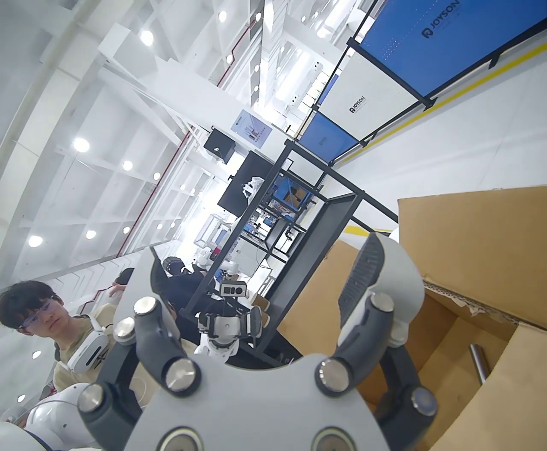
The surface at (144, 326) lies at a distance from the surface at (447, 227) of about 30.6 centimeters.
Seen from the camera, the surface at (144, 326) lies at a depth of 7.2 centimeters.
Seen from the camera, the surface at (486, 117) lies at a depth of 127.8 centimeters.
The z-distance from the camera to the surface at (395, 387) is 7.1 centimeters.
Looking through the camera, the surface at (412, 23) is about 150.4 centimeters away.
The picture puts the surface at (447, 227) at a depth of 23.5 centimeters.
